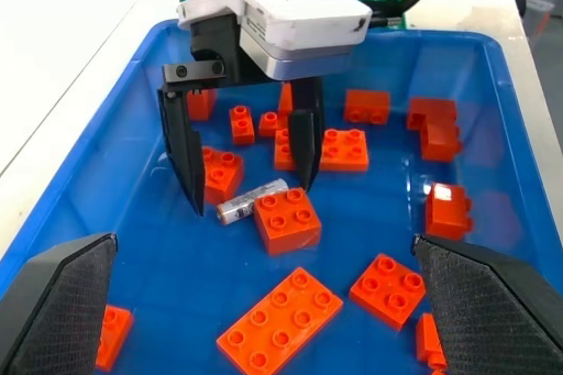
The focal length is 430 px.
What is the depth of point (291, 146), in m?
0.26
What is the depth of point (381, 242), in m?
0.24
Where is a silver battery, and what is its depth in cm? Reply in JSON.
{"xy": [239, 208], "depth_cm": 24.6}
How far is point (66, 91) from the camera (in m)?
0.37
